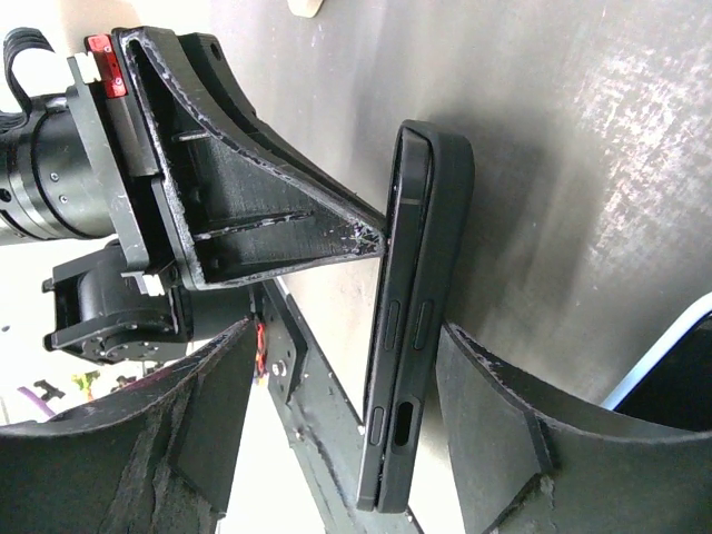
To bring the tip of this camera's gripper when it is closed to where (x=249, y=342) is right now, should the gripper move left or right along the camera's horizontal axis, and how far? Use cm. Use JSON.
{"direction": "left", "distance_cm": 3.0}

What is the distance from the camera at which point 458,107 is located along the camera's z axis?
6.48 inches

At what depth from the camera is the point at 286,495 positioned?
405 millimetres

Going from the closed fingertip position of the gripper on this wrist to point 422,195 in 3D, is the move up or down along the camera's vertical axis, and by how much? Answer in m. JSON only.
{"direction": "up", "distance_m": 0.044}

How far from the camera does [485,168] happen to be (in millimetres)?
157

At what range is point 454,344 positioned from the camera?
4.77 inches

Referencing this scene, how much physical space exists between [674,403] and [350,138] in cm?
18.7

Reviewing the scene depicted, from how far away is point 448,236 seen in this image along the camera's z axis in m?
0.14

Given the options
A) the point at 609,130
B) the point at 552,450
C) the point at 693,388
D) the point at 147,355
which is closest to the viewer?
the point at 552,450

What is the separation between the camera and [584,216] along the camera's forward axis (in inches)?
4.97

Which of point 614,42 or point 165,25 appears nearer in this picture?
point 614,42

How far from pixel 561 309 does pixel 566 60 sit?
74 millimetres

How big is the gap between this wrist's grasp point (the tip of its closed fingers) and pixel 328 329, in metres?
0.14

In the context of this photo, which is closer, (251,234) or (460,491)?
(460,491)

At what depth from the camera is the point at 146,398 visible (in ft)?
0.27

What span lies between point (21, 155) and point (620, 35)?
0.705ft

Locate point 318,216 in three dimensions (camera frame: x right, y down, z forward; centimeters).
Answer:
(-1.5, -2.2, 17.8)

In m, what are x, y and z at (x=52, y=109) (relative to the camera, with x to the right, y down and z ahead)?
(-0.128, -0.068, 0.183)

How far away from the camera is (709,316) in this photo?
92 millimetres

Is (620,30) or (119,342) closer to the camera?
(620,30)

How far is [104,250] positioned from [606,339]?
0.33 metres

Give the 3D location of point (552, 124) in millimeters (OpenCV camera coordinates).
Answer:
(60, -45, 132)

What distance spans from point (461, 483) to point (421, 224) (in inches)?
2.94

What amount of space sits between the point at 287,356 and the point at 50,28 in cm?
24.9

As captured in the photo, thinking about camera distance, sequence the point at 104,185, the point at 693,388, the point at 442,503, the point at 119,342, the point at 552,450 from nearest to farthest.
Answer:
1. the point at 552,450
2. the point at 693,388
3. the point at 104,185
4. the point at 442,503
5. the point at 119,342

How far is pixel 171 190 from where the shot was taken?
16.3cm

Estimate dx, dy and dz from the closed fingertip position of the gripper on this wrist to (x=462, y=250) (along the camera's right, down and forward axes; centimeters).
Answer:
(4.6, -2.8, 2.3)
